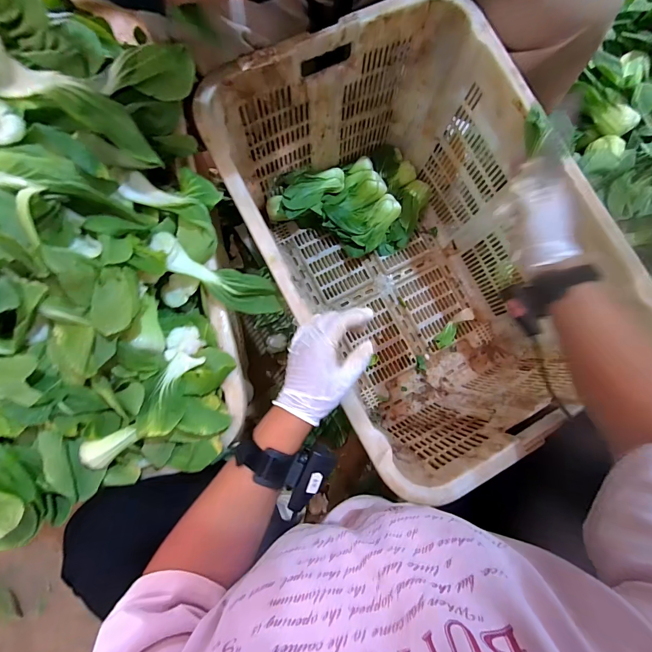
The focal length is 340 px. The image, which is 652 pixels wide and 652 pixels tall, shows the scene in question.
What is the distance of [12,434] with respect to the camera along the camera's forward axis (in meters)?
0.338

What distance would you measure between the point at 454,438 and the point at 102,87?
68.7 centimetres

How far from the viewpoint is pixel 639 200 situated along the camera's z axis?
0.605 m

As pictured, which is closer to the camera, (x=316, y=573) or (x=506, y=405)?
(x=316, y=573)

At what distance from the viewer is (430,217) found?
84.2cm

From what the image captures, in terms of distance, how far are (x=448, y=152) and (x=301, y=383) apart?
0.621 metres

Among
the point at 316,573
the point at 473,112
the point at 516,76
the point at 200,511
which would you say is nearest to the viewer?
the point at 316,573

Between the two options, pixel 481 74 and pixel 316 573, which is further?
pixel 481 74

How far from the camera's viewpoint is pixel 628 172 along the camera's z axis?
0.598 m

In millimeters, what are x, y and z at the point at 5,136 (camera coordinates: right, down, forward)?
(-346, -205, 380)

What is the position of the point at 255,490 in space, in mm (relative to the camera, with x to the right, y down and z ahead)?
(-72, 169, 351)

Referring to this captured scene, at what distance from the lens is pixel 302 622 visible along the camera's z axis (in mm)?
227

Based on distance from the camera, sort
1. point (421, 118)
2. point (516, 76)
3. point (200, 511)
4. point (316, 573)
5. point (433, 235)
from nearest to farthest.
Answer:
1. point (316, 573)
2. point (200, 511)
3. point (516, 76)
4. point (421, 118)
5. point (433, 235)

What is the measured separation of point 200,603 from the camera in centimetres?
28.9

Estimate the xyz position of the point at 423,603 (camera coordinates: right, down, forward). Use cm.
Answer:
(6.0, 17.0, 20.4)

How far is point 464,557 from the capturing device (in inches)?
9.14

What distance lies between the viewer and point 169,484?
40.7 centimetres

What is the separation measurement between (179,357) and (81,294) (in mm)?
121

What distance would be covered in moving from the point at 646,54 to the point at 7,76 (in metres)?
1.072

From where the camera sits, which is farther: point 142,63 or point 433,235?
point 433,235

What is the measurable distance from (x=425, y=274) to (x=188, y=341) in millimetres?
593

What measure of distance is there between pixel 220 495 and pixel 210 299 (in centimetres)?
23.0

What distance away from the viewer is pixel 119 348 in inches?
15.37
